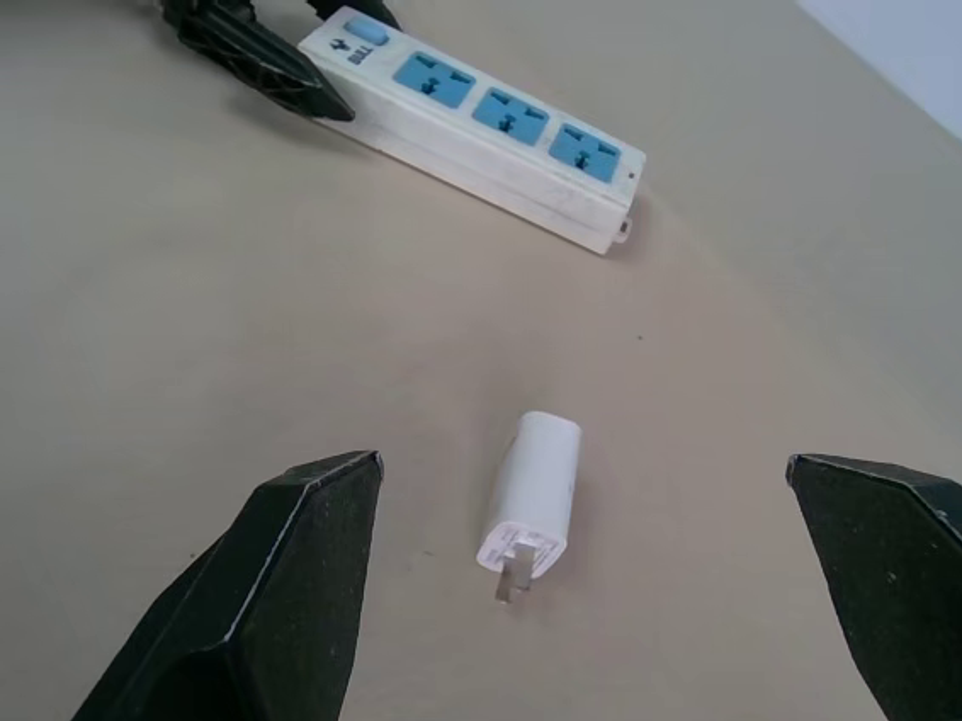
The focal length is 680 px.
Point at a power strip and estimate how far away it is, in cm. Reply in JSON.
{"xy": [432, 111], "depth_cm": 32.0}
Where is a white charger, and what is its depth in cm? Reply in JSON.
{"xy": [537, 475], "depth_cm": 22.5}
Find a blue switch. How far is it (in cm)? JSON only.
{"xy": [361, 26], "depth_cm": 33.3}
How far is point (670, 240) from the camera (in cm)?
38.7
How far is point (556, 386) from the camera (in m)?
0.296
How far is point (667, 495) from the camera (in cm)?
28.2
